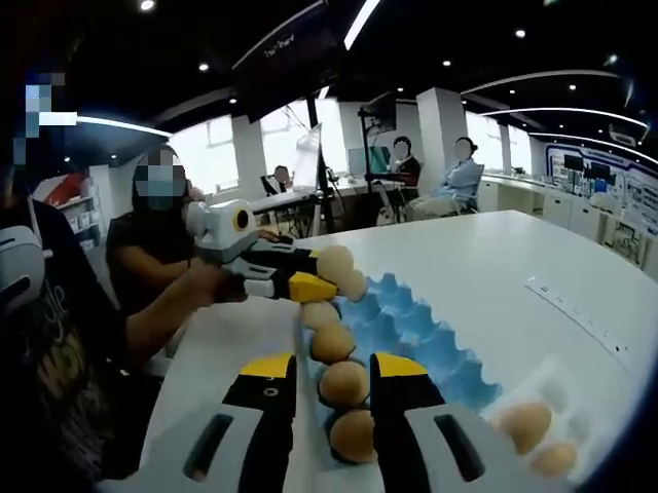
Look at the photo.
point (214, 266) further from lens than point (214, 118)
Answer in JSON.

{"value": false}

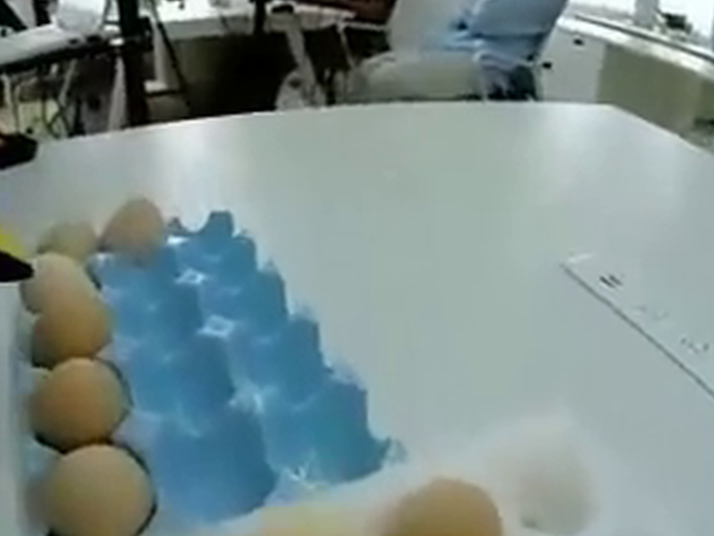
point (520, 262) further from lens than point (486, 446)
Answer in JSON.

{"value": true}

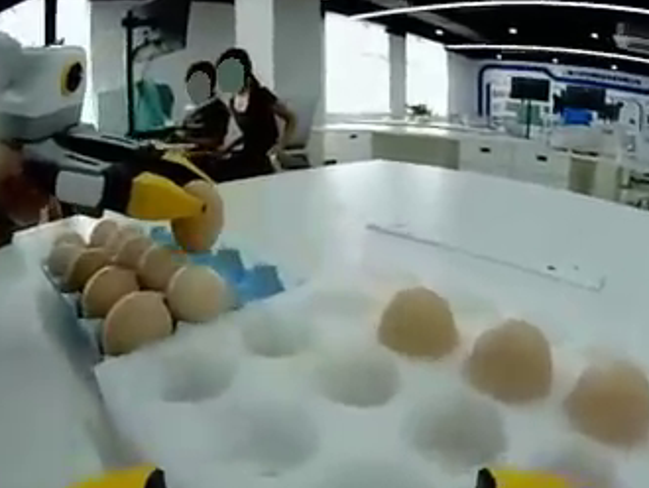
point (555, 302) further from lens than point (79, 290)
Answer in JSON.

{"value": true}

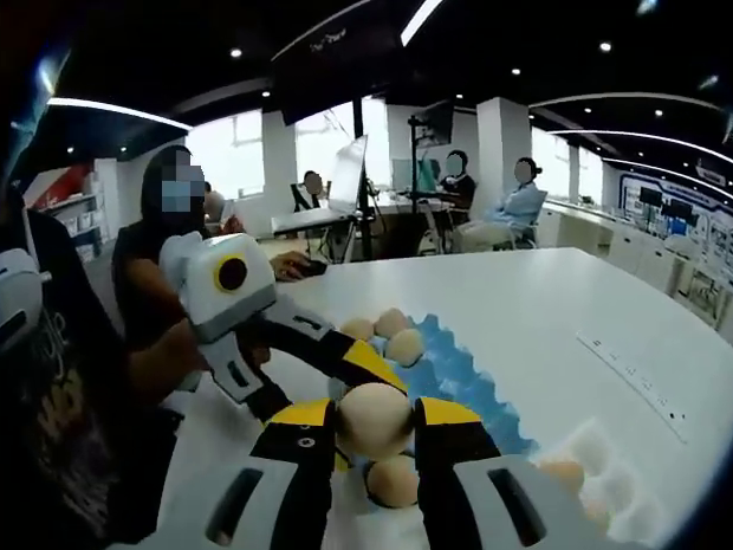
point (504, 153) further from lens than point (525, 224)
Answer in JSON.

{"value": true}

